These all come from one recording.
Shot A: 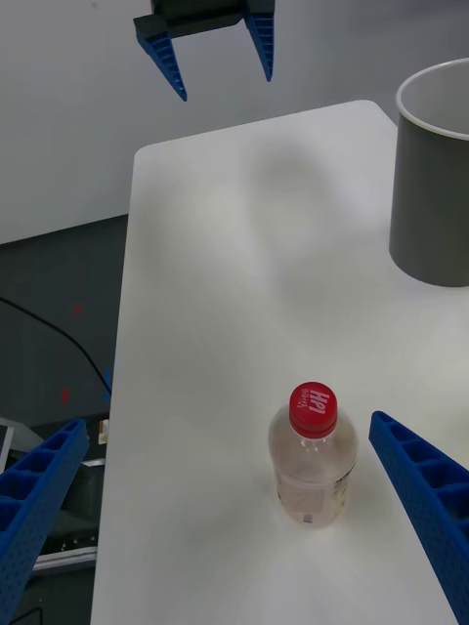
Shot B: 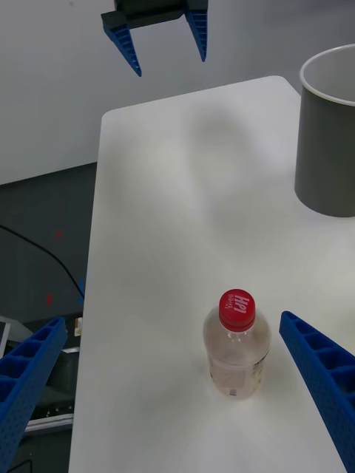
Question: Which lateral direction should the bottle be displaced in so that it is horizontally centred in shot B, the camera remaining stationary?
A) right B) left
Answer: B

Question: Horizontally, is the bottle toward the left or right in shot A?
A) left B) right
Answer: B

